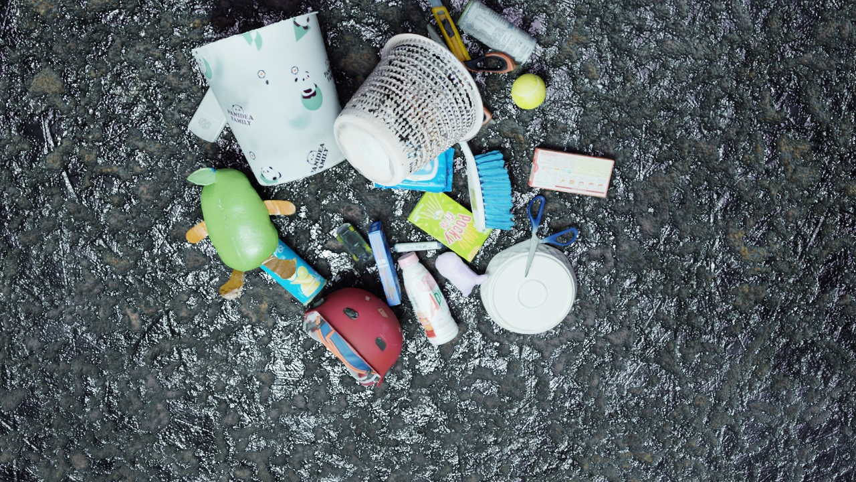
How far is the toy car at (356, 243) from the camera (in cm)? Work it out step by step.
Edges: (340, 225), (369, 261)
Physical size across the view ≈ 9.4 cm
Apparent size = √((369 − 340)² + (261 − 225)²) = 46 px
Focal length ≈ 610 px
Depth = focal length × physical size ÷ apparent size = 610 × 9.4 ÷ 46 = 124.7 cm
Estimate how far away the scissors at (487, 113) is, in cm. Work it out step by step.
Edges: (429, 24), (488, 122)
Physical size across the view ≈ 21.8 cm
Apparent size = √((488 − 429)² + (122 − 24)²) = 114 px
Depth = focal length × physical size ÷ apparent size = 610 × 21.8 ÷ 114 = 116.6 cm
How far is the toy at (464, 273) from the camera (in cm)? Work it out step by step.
Edges: (440, 253), (475, 285)
Physical size across the view ≈ 9.7 cm
Apparent size = √((475 − 440)² + (285 − 253)²) = 47 px
Depth = focal length × physical size ÷ apparent size = 610 × 9.7 ÷ 47 = 125.9 cm
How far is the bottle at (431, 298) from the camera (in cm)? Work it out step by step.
Edges: (404, 253), (448, 342)
Physical size across the view ≈ 20.5 cm
Apparent size = √((448 − 404)² + (342 − 253)²) = 99 px
Depth = focal length × physical size ÷ apparent size = 610 × 20.5 ÷ 99 = 126.3 cm
